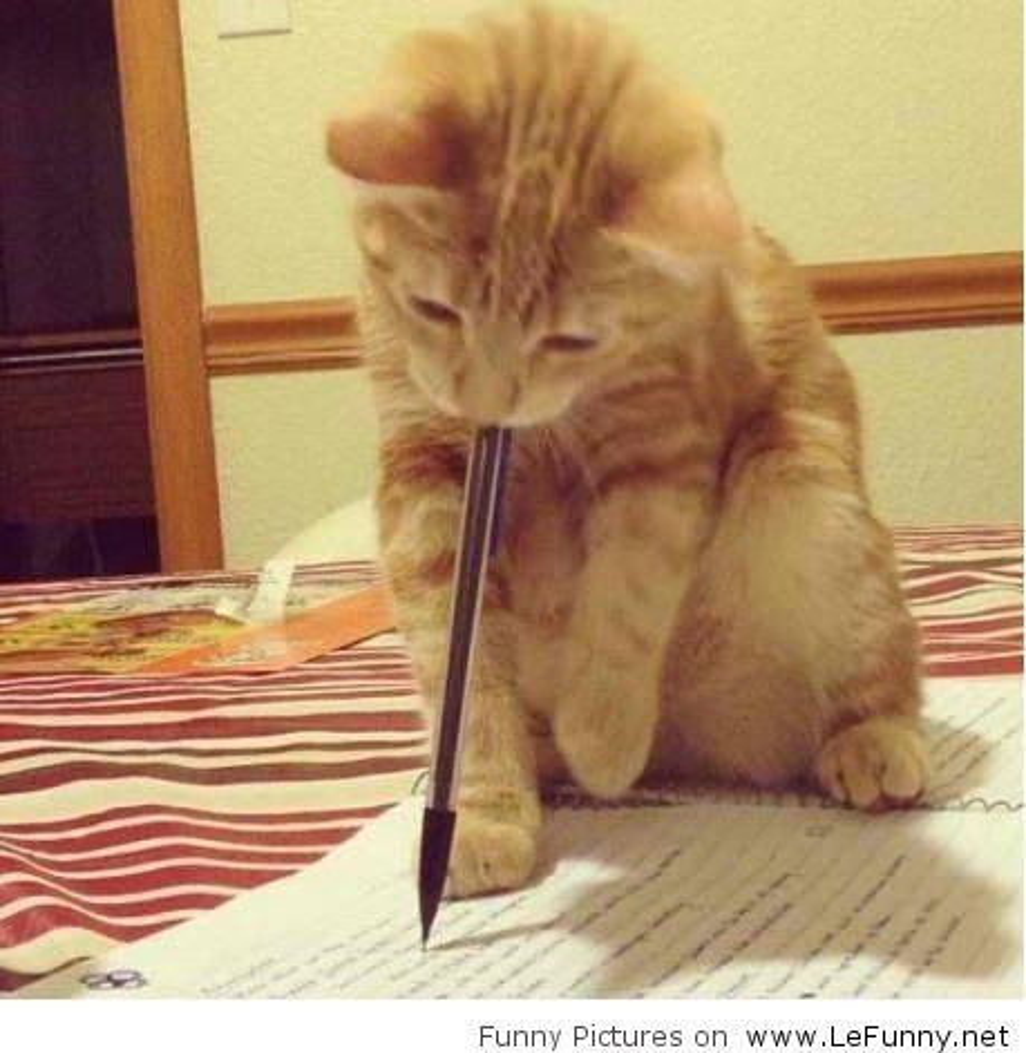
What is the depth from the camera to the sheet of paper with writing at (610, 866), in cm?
55.2
